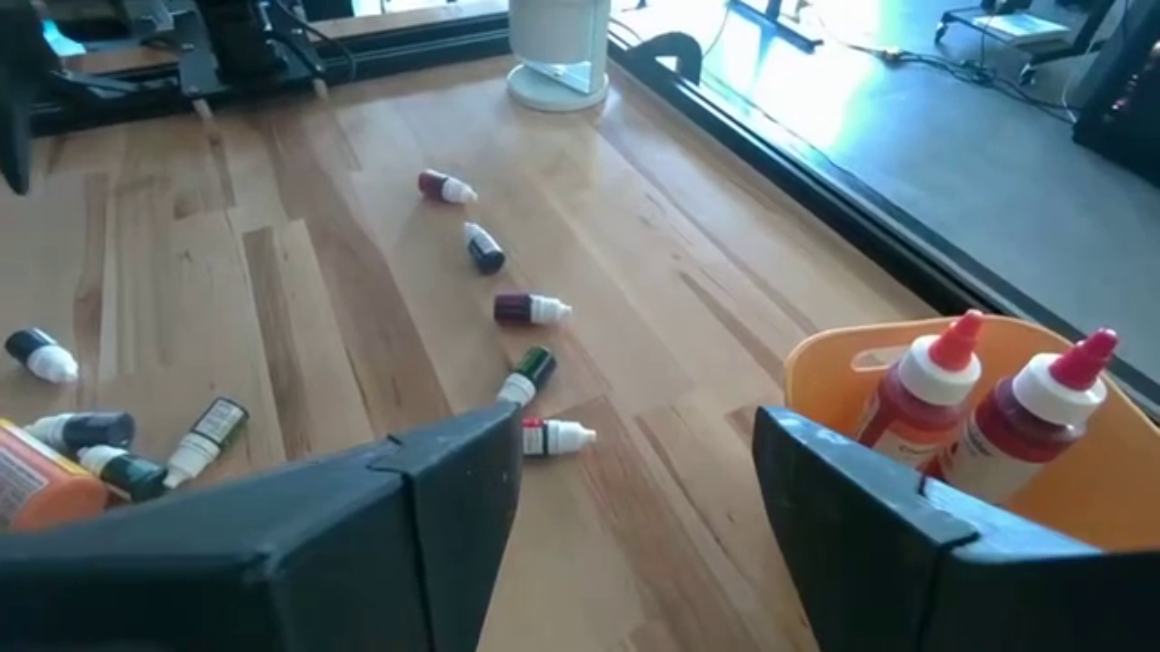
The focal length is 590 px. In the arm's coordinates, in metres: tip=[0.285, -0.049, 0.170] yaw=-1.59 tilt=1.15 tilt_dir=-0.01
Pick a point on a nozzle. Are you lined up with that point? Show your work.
Nozzle: at (952, 350)
Spot straight below the gripper: below the picture
Offset right in the picture ≈ 0.132 m
Offset up in the picture ≈ 0.096 m
Picture right, in the arm's axes = (cos(yaw), sin(yaw)) = (cos(-1.59), sin(-1.59)) = (-0.019, -1.000)
Picture up, in the arm's axes = (-sin(yaw), cos(yaw)) = (1.000, -0.019)
Move = offset right * picture right + offset up * picture up = 0.132 * (-0.019, -1.000) + 0.096 * (1.000, -0.019) = (0.093, -0.134) m
Target = tip + move = (0.285, -0.049) + (0.093, -0.134) = (0.378, -0.183) m
Distance to move = sqrt(0.093^2 + (-0.134)^2) = 0.163 m
Lined up (within 0.02 m)? 0.163 >= 0.02, so no
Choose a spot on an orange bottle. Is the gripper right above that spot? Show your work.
Orange bottle: at (49, 491)
Spot straight below the gripper: below the picture
Offset right in the picture ≈ -0.251 m
Offset up in the picture ≈ 0.065 m
Picture right, in the arm's axes = (cos(yaw), sin(yaw)) = (cos(-1.59), sin(-1.59)) = (-0.019, -1.000)
Picture up, in the arm's axes = (-sin(yaw), cos(yaw)) = (1.000, -0.019)
Move = offset right * picture right + offset up * picture up = -0.251 * (-0.019, -1.000) + 0.065 * (1.000, -0.019) = (0.070, 0.250) m
Target = tip + move = (0.285, -0.049) + (0.070, 0.250) = (0.355, 0.201) m
Distance to move = sqrt(0.070^2 + 0.250^2) = 0.260 m
Lined up (within 0.02 m)? 0.260 >= 0.02, so no
